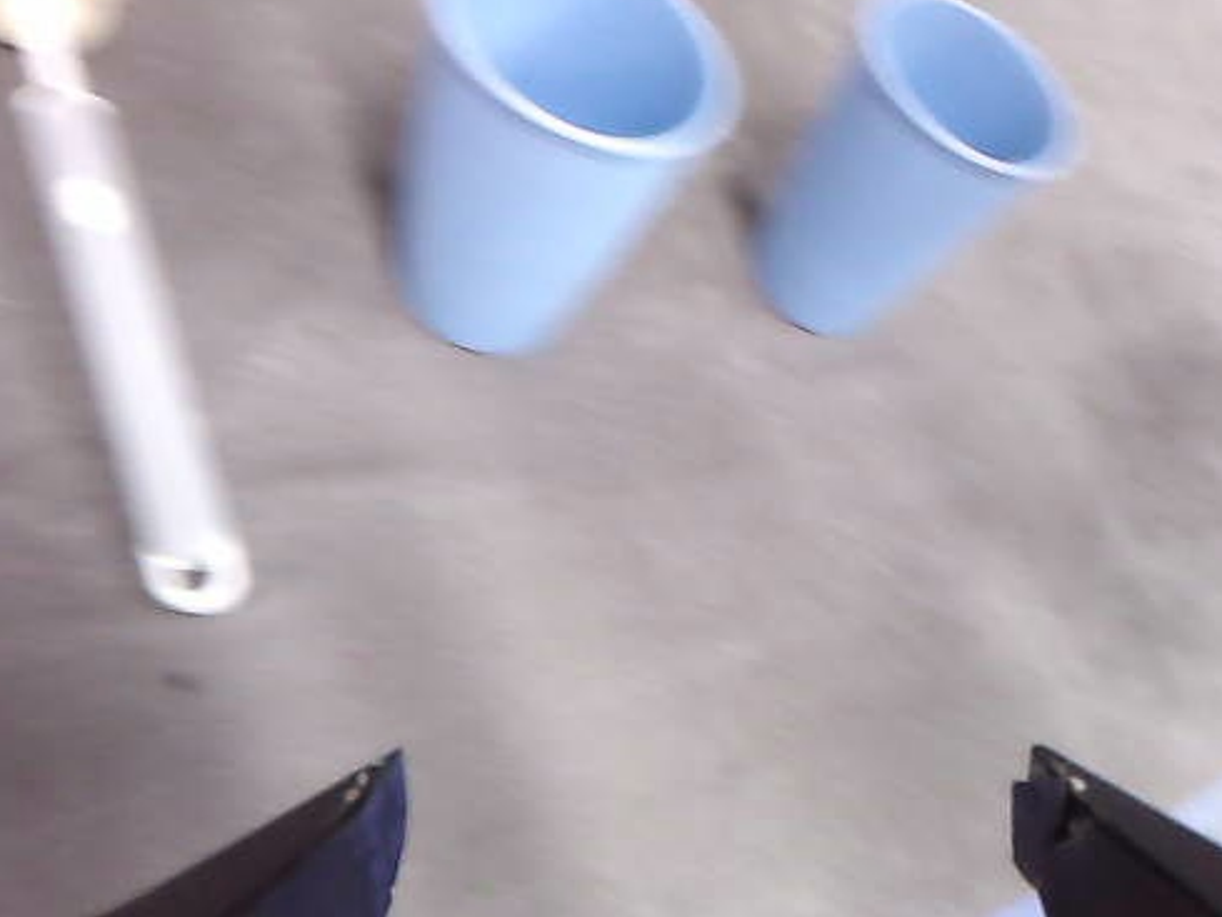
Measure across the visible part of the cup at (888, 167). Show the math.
True size ≈ 7.2 cm
Edges: (808, 129), (995, 218)
Apparent size = sqrt((995 - 808)^2 + (218 - 129)^2) = 207 px
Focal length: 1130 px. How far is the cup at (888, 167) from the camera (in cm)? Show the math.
Depth = focal length * true size / apparent size = 1130 * 7.2 / 207 = 39.3 cm
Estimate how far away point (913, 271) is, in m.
0.421
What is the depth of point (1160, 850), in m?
0.103
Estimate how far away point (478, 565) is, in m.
0.338
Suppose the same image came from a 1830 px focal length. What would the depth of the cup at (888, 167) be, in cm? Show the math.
Depth = focal length * true size / apparent size = 1830 * 7.2 / 207 = 63.7 cm
